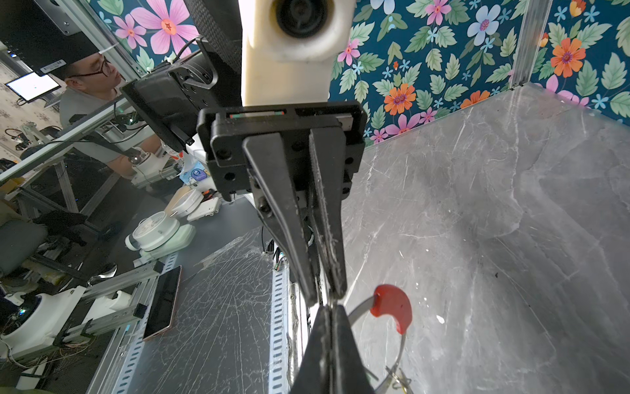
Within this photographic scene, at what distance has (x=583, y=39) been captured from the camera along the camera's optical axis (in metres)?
0.524

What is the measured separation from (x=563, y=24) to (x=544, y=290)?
0.631 metres

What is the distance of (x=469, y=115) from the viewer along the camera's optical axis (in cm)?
66.2

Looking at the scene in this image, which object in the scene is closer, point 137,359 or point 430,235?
point 430,235

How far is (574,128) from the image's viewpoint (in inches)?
20.39

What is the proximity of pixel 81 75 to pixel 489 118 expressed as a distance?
112.3 cm

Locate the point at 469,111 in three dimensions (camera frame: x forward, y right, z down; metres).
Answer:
(0.676, 0.421, -0.225)

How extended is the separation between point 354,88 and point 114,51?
0.589 meters

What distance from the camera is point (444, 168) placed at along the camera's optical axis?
56.7cm

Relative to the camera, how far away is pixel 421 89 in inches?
27.81

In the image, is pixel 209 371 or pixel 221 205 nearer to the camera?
pixel 209 371

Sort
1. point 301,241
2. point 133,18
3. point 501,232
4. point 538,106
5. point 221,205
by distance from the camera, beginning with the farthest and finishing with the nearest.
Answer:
point 221,205, point 538,106, point 133,18, point 501,232, point 301,241

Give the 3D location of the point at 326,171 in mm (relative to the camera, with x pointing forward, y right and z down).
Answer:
(114, -2, -9)

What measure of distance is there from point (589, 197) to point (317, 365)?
602mm

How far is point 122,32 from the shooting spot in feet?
1.650

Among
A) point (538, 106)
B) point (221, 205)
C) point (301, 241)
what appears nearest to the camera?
point (301, 241)

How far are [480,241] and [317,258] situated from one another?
1.452 feet

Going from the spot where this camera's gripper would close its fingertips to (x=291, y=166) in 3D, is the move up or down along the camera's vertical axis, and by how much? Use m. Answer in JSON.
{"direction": "up", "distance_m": 0.063}

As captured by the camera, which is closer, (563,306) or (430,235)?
(563,306)

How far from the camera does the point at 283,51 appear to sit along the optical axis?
8.7cm

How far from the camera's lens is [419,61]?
0.652 meters

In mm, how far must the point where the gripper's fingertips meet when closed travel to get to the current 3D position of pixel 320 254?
24

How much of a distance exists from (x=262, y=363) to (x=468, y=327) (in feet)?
1.203

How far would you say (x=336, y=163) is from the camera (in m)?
0.118

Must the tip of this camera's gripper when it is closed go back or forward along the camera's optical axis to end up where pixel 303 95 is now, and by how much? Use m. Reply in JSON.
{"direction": "forward", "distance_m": 0.030}

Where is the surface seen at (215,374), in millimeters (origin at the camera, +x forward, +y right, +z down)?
(431, -225, 336)

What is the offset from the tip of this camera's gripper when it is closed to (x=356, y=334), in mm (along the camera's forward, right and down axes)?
(305, 49, 194)
